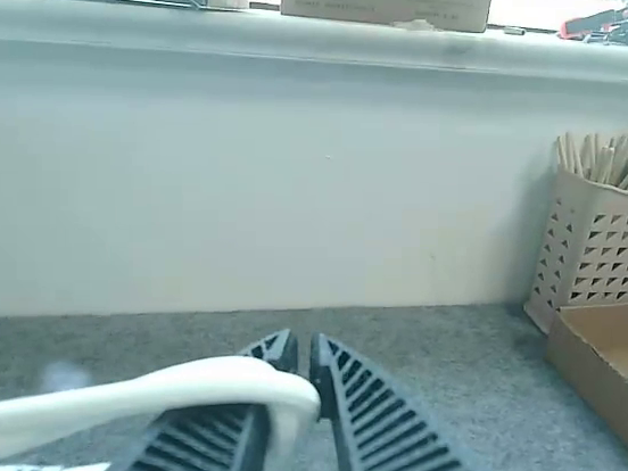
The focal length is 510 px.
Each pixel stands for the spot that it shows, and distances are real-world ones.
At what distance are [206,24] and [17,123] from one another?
17.4 centimetres

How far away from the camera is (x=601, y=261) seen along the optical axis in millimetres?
475

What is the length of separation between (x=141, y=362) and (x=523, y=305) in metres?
0.40

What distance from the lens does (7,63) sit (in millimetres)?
415

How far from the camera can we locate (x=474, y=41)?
1.490 feet

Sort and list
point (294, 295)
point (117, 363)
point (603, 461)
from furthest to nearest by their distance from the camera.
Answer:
point (294, 295), point (117, 363), point (603, 461)

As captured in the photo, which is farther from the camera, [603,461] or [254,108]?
[254,108]

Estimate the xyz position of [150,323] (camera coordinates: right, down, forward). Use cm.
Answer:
(-15.6, 8.4, 49.9)

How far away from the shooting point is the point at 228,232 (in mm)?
497

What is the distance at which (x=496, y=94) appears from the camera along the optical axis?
1.567ft

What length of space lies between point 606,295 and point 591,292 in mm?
19

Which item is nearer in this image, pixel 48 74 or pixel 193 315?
pixel 48 74

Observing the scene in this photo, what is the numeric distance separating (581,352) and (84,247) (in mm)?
450

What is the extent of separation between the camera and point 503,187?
51.9 cm

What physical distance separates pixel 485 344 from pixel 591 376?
0.325 ft

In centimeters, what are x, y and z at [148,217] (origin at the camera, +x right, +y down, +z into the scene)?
(-15.1, -1.6, 48.1)

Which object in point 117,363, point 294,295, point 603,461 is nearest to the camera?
point 603,461

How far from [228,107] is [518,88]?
0.882ft

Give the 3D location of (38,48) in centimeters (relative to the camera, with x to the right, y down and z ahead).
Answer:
(-21.3, -14.5, 41.4)

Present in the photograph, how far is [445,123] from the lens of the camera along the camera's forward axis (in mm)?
482

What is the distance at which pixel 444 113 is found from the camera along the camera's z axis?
478 mm

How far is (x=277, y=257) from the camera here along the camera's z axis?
51.4cm
